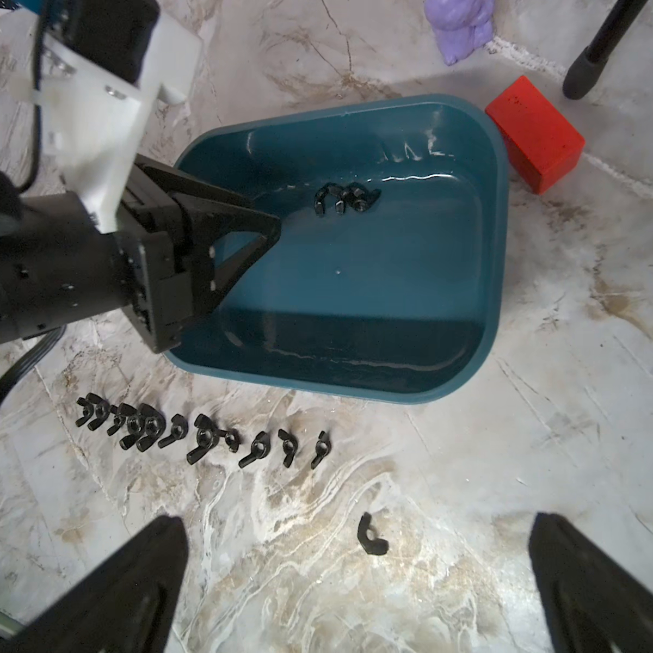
**From the camera's view, if a tape measure were pulled out from the gripper to reach the purple bunny, which way would it extend, left or right?**
right

**Suppose I mirror this picture across its horizontal axis. Would the red block located at (543, 141) then appear on the right or left?**
right

**Scanning upward from the bottom edge of the image, which of the purple bunny or the red block located at (543, 141) do you hit first?**
the red block

